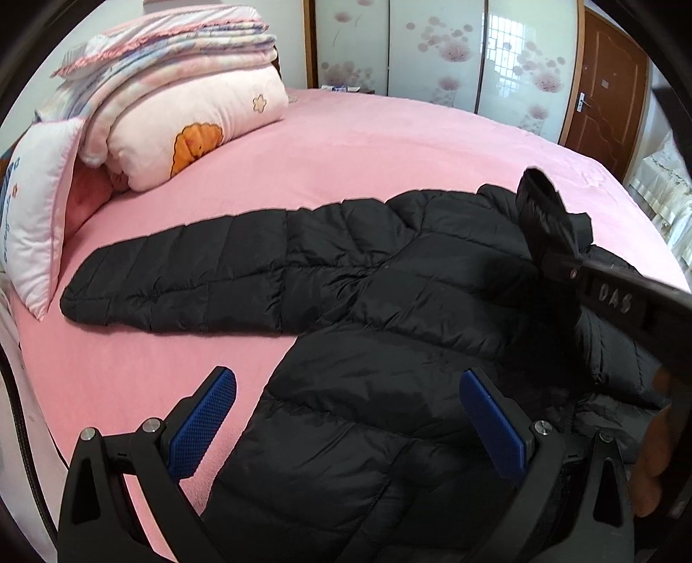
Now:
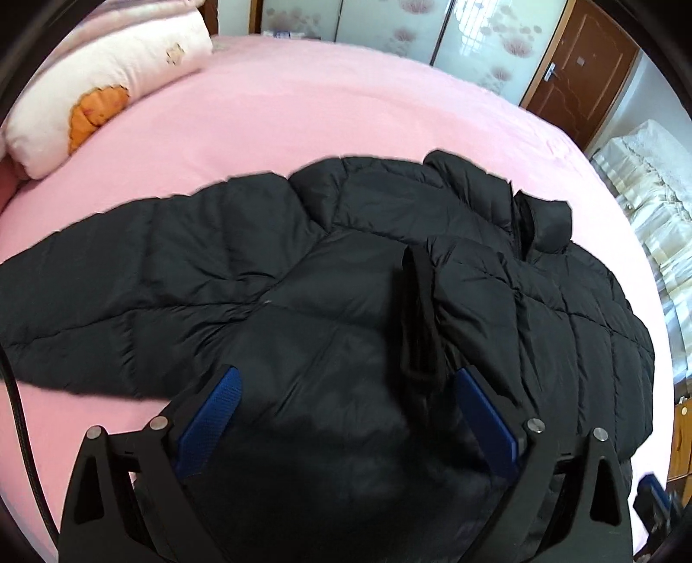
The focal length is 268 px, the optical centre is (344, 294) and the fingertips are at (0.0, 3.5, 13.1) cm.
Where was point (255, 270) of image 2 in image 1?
[376, 249]
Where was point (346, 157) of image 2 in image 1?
[423, 190]
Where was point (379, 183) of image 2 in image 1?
[448, 205]
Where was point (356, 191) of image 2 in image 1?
[434, 210]
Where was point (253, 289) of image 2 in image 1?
[376, 259]
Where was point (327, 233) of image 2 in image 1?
[418, 233]
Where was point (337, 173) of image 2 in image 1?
[420, 199]
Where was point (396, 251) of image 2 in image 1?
[463, 244]
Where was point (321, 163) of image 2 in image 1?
[407, 193]
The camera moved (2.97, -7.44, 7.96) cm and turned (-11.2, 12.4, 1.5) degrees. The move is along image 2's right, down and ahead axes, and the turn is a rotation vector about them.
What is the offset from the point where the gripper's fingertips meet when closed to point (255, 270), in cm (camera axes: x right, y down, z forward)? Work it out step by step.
Same point in image 1: (376, 249)
Lens distortion: small
With the camera's turn undone = (376, 249) rotated by (11.2, -12.4, -1.5) degrees = (316, 192)
Disparity in y = 192 - 270 = -78 px
Pixels from centre = 192 - 294 = -102 px
Depth = (focal length * move down - pixels from centre * move ahead) / disparity = (268 * (-7.44) - (-102) * 7.96) / (-78) = (-1993.92 - (-811.92)) / (-78) = -1182 / (-78) = 15.2 cm
Right of the camera ~ -5.2 cm
Down from the camera ~ -1.4 cm
Offset = (right, down, depth) - fingertips = (-5.2, -1.4, 15.2) - (0.0, 3.5, 13.1) = (-5.2, -4.9, 2.1) cm
Between the fingers? no
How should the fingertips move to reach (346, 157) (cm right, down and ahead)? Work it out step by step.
Same point in image 1: (423, 190)
Lens distortion: small
With the camera's turn undone = (423, 190) rotated by (11.2, -12.4, -1.5) degrees = (364, 128)
Disparity in y = 128 - 157 = -29 px
Pixels from centre = 128 - 294 = -166 px
Depth = (focal length * move down - pixels from centre * move ahead) / disparity = (268 * (-7.44) - (-166) * 7.96) / (-29) = (-1993.92 - (-1321.36)) / (-29) = -672.56 / (-29) = 23.2 cm
Right of the camera ~ 0.3 cm
Down from the camera ~ -13.1 cm
Offset = (right, down, depth) - fingertips = (0.3, -13.1, 23.2) - (0.0, 3.5, 13.1) = (0.3, -16.6, 10.1) cm
Between the fingers? no
